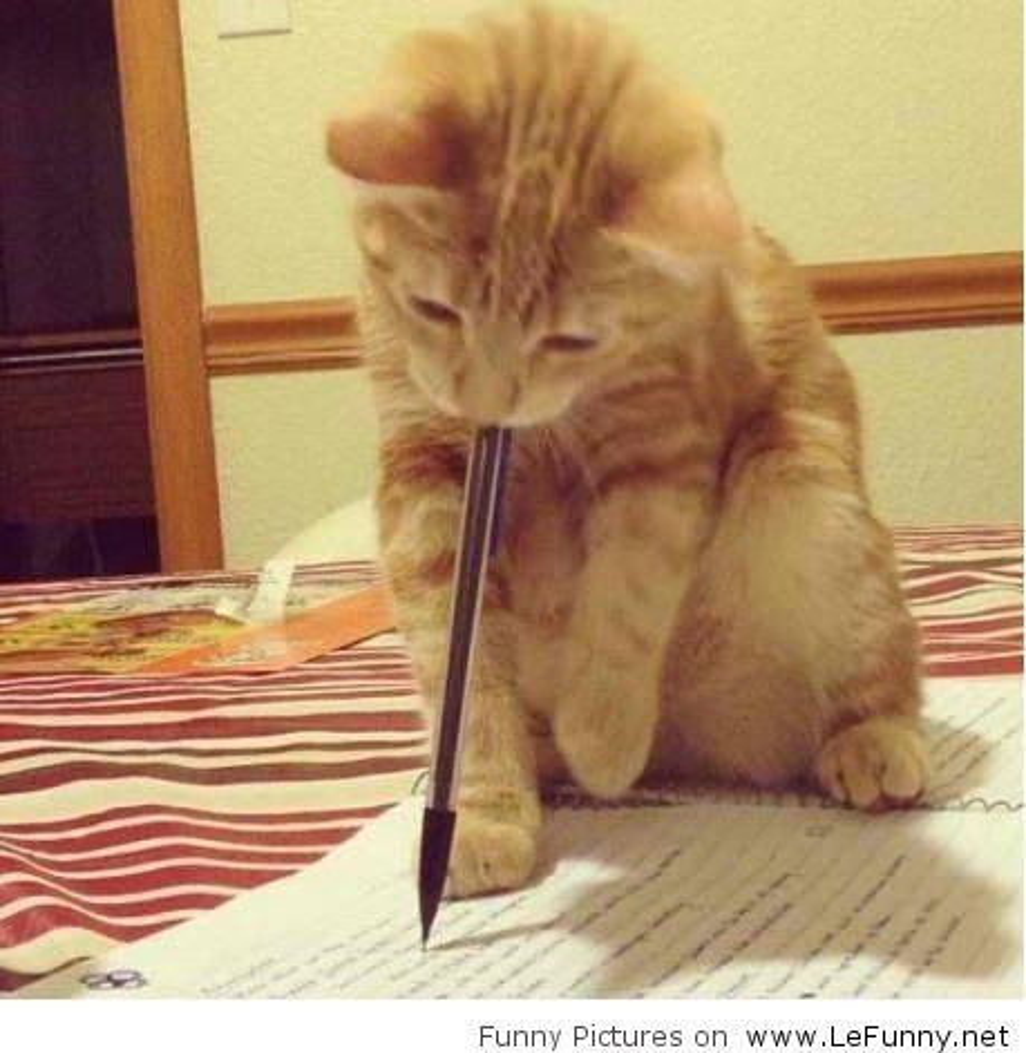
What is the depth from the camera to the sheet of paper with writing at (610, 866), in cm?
55.2
